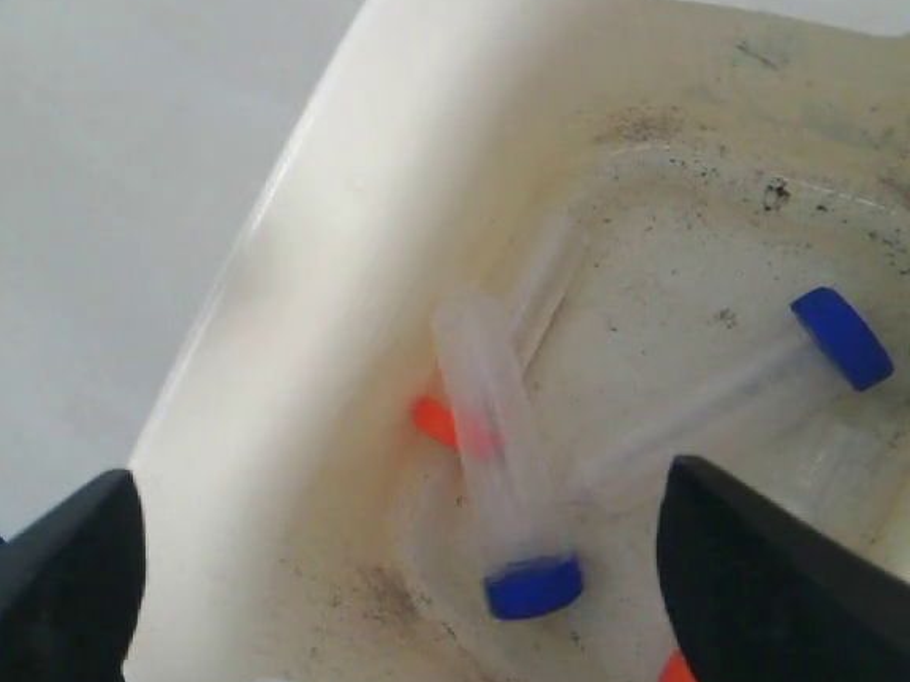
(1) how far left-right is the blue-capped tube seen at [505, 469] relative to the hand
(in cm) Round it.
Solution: My estimate is 4 cm to the right.
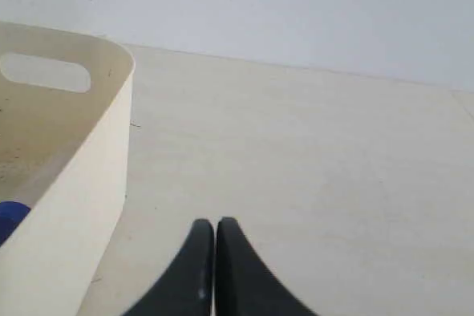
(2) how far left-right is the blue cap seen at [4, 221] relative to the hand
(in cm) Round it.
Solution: My estimate is 13 cm to the left.
